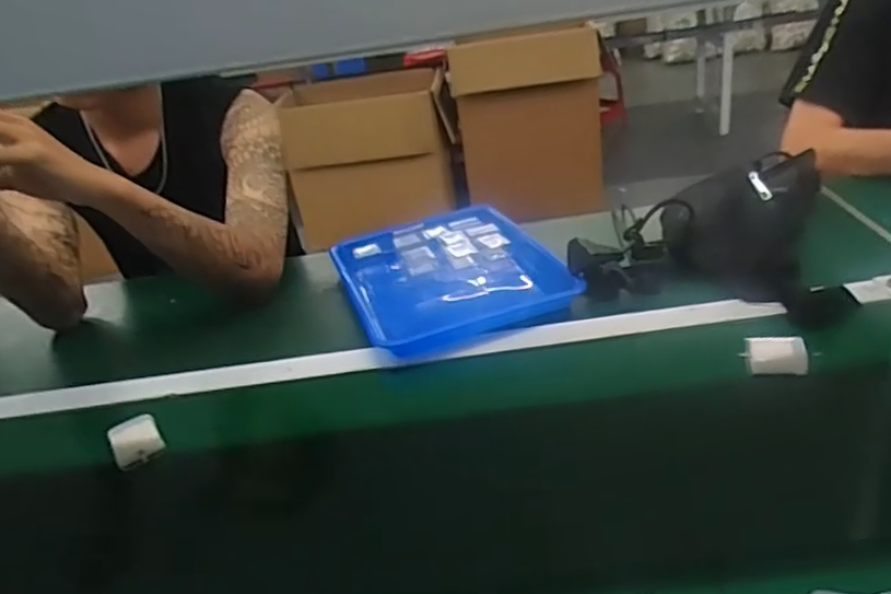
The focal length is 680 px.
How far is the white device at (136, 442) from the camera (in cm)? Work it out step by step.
Edge pixels: (112, 452), (160, 430)
Physical span ≈ 5.0 cm
Apparent span = √((160 − 112)² + (452 − 430)²) = 53 px
Depth = focal length × physical span ÷ apparent span = 680 × 5.0 ÷ 53 = 64.2 cm
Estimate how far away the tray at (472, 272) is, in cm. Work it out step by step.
Edge pixels: (360, 325), (566, 265)
Physical span ≈ 27.5 cm
Apparent span = √((566 − 360)² + (325 − 265)²) = 215 px
Depth = focal length × physical span ÷ apparent span = 680 × 27.5 ÷ 215 = 87.0 cm
